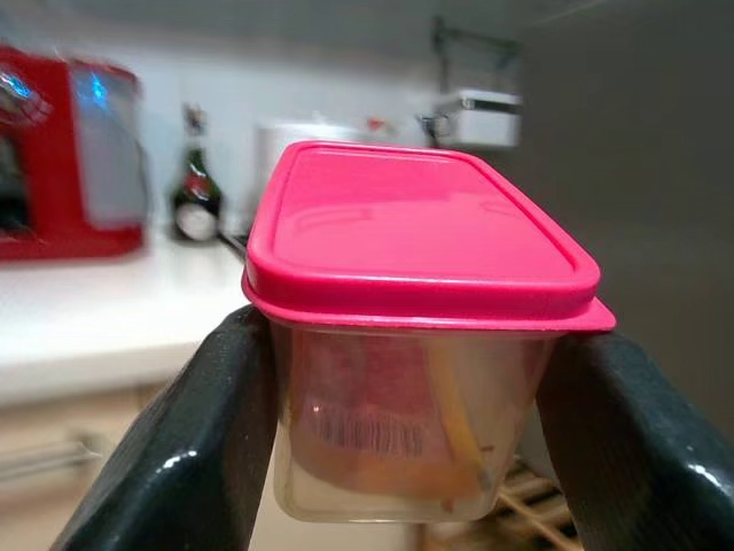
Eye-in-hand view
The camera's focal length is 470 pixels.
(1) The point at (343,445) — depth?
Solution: I'd estimate 9.9 cm.
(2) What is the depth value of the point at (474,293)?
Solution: Looks like 7.2 cm.
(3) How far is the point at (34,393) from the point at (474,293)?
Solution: Best guess: 42.6 cm.
